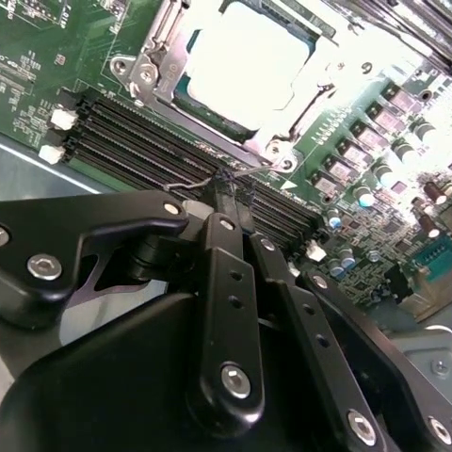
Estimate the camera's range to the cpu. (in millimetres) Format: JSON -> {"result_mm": 157}
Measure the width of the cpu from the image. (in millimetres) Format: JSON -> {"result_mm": 44}
